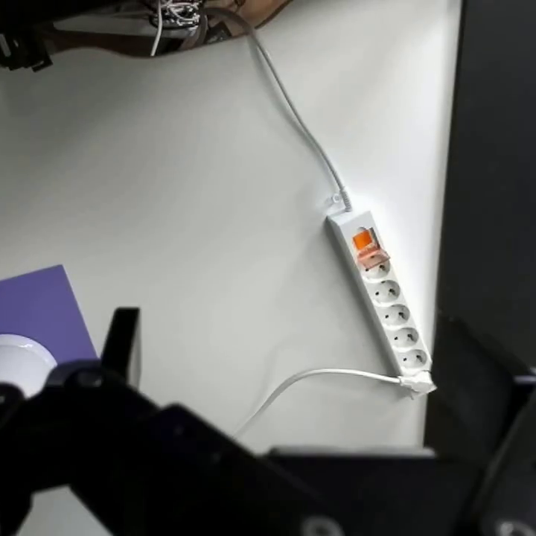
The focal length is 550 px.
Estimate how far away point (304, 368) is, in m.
0.838
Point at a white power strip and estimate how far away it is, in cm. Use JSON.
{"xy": [368, 259], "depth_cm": 74.0}
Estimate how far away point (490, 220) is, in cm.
76.9
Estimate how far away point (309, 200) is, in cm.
72.7
